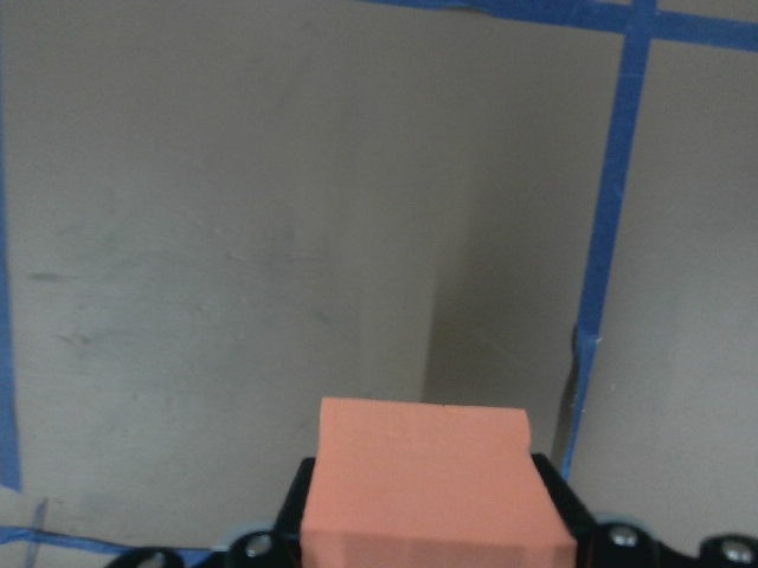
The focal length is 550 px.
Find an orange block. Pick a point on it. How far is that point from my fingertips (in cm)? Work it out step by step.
Where the fingertips would meet: pixel (421, 482), depth ≈ 16.0 cm
Orange block: pixel (422, 485), depth ≈ 13.6 cm
Ahead = object depth − fingertip depth = 13.6 − 16.0 = -2.4 cm
Right of the fingertips ≈ -0.2 cm
Down from the fingertips ≈ -0.8 cm
Total distance = √(ahead² + right² + down²) = √((-2.4)² + (-0.2)² + (-0.8)²) = 2.5 cm
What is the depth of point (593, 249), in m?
0.218
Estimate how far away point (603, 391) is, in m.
0.232
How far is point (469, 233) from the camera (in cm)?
21.6
